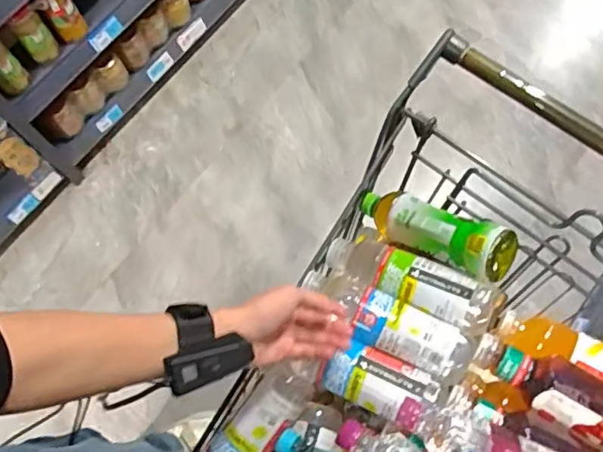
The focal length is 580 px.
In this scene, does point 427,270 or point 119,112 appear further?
point 119,112

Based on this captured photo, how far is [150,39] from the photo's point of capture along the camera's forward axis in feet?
5.133

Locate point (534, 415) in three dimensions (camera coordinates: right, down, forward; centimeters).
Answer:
(25.8, 20.9, 63.9)

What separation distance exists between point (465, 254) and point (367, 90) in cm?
111.7

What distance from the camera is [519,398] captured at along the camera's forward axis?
679 millimetres

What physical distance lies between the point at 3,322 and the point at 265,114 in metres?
1.328

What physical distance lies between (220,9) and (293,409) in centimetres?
137.8

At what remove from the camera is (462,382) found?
0.685m

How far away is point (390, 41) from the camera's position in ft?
5.645

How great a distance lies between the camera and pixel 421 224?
711 mm

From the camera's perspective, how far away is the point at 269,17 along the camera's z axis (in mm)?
1786

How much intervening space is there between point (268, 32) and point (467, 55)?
1.193 metres

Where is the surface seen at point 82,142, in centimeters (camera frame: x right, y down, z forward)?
(-58.6, -22.4, 154.5)

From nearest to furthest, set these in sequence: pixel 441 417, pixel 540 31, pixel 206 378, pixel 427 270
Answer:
pixel 206 378
pixel 441 417
pixel 427 270
pixel 540 31

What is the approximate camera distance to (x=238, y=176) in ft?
5.274

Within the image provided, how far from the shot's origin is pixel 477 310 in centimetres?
66.6

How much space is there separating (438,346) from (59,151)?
1200mm

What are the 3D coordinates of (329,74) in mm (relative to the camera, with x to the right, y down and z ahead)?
(81, -444, 1699)

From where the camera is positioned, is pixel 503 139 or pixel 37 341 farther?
pixel 503 139

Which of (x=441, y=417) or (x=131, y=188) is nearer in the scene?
(x=441, y=417)

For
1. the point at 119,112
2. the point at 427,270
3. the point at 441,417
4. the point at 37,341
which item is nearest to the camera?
the point at 37,341

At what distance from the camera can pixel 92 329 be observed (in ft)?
1.475

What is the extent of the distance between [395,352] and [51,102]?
3.562 feet
